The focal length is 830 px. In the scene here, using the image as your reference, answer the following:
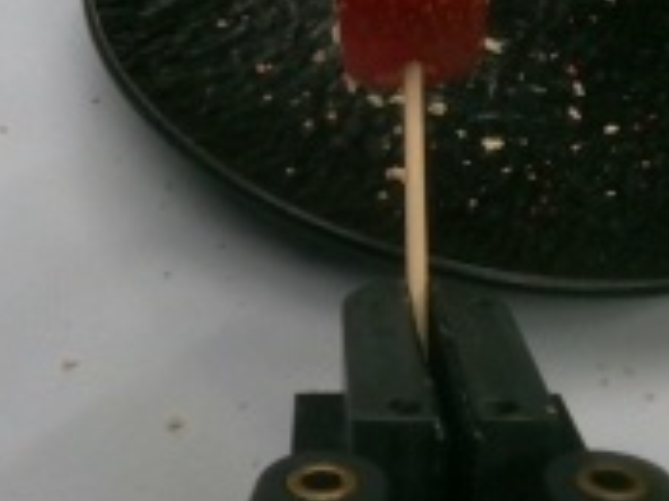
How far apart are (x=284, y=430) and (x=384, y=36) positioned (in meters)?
0.085

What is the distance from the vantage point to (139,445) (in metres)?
0.148

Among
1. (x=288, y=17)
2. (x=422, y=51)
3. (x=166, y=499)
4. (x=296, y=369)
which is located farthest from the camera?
(x=288, y=17)

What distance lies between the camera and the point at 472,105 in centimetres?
20.6

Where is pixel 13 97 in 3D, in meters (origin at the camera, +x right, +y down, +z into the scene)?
(-0.078, -0.037, 0.204)

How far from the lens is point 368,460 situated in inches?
2.88

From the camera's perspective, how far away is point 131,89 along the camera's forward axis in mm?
175

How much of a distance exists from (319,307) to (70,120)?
79mm

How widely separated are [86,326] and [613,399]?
10.6 centimetres

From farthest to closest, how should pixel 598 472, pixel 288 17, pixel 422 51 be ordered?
pixel 288 17, pixel 422 51, pixel 598 472

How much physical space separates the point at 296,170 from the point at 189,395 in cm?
5.0

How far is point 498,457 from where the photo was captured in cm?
7.5

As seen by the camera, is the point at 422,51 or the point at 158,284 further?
the point at 158,284

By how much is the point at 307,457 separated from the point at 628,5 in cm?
21.0

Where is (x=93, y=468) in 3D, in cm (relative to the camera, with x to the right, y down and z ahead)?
(-4.3, 3.9, 14.4)

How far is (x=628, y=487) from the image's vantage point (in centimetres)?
7.0

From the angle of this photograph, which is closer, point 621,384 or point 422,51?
point 422,51

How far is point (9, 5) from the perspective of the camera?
228mm

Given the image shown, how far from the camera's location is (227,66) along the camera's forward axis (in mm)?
197

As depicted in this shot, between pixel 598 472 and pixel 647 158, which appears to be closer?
pixel 598 472

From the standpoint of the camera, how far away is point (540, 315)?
0.581 ft

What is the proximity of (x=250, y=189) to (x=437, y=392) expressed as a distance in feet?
0.260

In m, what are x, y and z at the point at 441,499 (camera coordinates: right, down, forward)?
(0.010, 0.024, 0.080)
